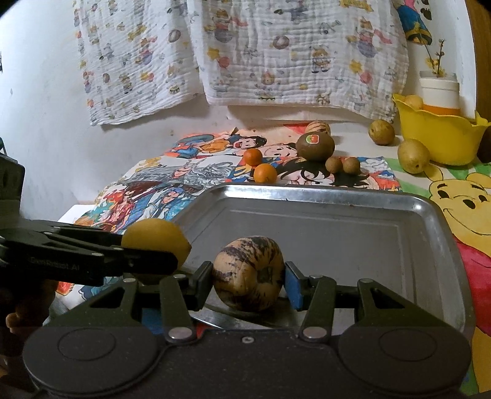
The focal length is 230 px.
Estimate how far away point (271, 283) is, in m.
0.128
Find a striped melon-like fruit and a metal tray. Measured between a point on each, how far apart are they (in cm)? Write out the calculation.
Striped melon-like fruit: pixel (248, 273), depth ~ 12.0 cm
Metal tray: pixel (337, 196), depth ~ 25.8 cm
Gap in the image plane ~ 11.7 cm
Depth gap = 25.8 - 12.0 = 13.8 cm
Total distance = sqrt(gap in the image plane**2 + depth gap**2) = sqrt(11.7**2 + 13.8**2) = 18.1 cm
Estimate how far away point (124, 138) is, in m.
0.694
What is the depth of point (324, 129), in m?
0.409
